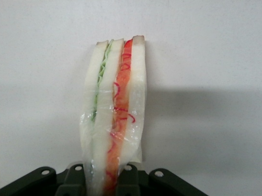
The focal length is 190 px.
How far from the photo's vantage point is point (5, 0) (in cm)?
18.8

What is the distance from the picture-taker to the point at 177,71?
195 mm

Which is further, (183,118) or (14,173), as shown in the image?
(14,173)

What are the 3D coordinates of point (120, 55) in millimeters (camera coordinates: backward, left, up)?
(-165, 9, 38)

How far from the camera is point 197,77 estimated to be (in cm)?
19.5

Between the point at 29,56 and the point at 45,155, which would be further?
the point at 45,155

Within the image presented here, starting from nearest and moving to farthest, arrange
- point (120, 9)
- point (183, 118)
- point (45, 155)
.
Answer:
1. point (120, 9)
2. point (183, 118)
3. point (45, 155)

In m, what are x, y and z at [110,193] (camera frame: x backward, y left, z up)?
(-0.110, 0.012, -0.057)

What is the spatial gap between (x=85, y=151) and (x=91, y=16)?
137mm

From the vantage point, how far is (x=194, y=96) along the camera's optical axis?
200 millimetres

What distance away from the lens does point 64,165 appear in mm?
228

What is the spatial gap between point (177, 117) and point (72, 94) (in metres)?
0.12

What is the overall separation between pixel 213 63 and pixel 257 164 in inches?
4.97

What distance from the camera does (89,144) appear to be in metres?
0.12

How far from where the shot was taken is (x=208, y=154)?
214 mm

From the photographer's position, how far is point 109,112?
131 millimetres

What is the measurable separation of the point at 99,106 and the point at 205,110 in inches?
4.89

